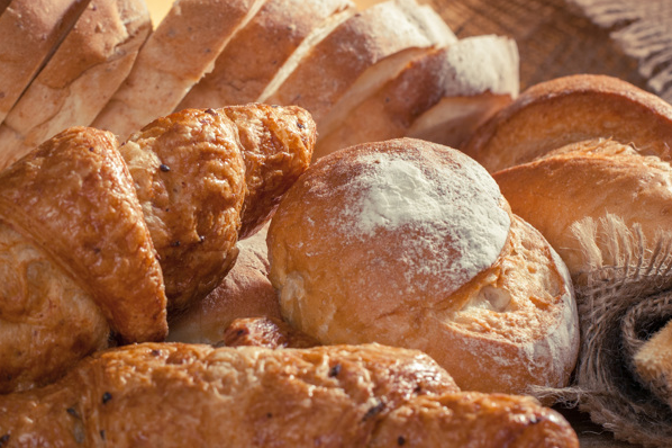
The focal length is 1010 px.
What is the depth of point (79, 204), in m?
0.25
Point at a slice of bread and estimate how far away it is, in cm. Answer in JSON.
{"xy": [70, 77], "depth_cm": 36.6}
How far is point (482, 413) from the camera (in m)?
0.23
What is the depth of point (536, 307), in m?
0.30
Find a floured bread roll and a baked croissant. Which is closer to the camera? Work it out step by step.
Floured bread roll: at (425, 266), depth ≈ 28.1 cm
Baked croissant: at (260, 424), depth ≈ 23.2 cm
Comparison: 23.2 < 28.1
Closer to the camera: baked croissant
